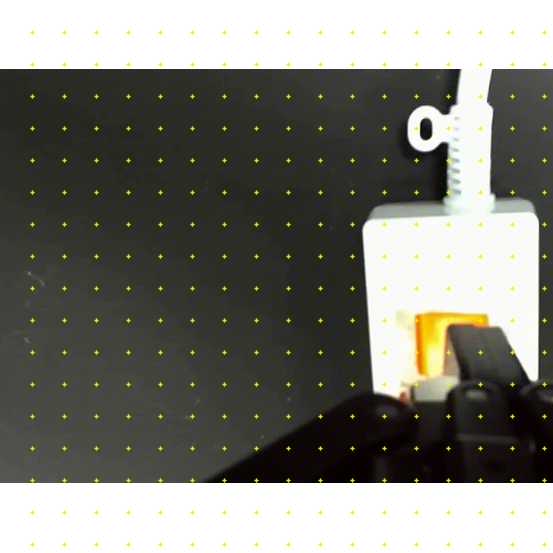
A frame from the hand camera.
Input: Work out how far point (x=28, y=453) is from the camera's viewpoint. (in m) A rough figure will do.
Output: about 0.29 m
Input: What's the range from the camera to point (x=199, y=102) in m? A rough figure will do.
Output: about 0.23 m
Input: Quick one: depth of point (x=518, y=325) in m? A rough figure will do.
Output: about 0.18 m
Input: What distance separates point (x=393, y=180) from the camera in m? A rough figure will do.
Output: about 0.22 m
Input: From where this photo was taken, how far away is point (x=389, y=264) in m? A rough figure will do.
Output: about 0.19 m
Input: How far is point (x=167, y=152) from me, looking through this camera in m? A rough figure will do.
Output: about 0.24 m
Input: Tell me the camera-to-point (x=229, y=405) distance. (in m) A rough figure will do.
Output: about 0.26 m
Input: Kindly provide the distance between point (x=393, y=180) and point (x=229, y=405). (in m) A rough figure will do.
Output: about 0.11 m
